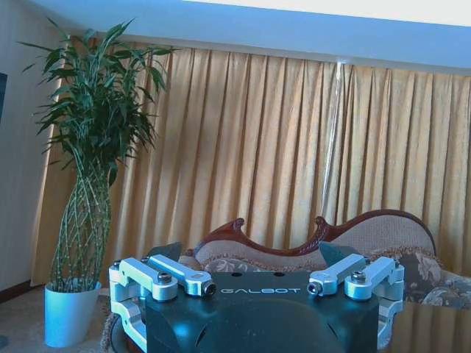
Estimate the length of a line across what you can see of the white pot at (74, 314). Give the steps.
Actual size ≈ 28.1 cm
Edges: (45, 314), (91, 314)
Size in the image = 91 - 45 = 46 px
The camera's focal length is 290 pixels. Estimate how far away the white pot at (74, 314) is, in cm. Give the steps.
Depth = focal length × actual size / size in the image = 290 × 28.1 / 46 = 177.2 cm
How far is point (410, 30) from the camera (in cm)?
190.4
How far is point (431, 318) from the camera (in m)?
0.710
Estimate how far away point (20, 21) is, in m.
2.161
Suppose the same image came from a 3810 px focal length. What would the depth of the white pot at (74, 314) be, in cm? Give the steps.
Depth = focal length × actual size / size in the image = 3810 × 28.1 / 46 = 2327.4 cm
